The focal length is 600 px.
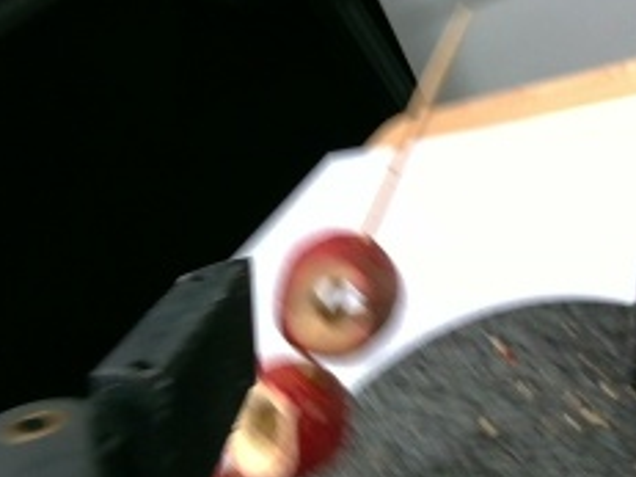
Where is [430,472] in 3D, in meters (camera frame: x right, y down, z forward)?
(0.046, 0.096, 0.238)

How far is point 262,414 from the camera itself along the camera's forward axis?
14.2 cm

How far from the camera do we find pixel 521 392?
23.4cm

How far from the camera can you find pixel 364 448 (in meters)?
0.265

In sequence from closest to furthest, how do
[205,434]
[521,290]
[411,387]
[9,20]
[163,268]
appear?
1. [205,434]
2. [411,387]
3. [521,290]
4. [9,20]
5. [163,268]

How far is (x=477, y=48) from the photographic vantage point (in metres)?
1.641

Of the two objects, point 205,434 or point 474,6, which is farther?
point 474,6

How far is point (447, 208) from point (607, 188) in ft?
0.413

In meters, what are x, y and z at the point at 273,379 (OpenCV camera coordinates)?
(-0.010, 0.034, 0.145)

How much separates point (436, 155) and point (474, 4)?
1.231m

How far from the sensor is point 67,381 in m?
1.260

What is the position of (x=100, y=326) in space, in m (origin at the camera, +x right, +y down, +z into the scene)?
(-0.449, 0.185, 1.306)

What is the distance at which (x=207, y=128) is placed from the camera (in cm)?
145.2

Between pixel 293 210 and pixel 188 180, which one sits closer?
pixel 293 210

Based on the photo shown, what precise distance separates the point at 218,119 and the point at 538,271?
124.8 centimetres

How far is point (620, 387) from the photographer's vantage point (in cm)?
20.3

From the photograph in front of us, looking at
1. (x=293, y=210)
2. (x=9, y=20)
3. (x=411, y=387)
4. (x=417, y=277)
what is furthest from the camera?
(x=9, y=20)

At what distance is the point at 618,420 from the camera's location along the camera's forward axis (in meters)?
0.196

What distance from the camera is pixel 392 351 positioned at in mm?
336

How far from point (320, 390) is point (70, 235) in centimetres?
124.3

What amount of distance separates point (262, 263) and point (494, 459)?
38.3 cm

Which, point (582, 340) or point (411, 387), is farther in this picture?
point (411, 387)
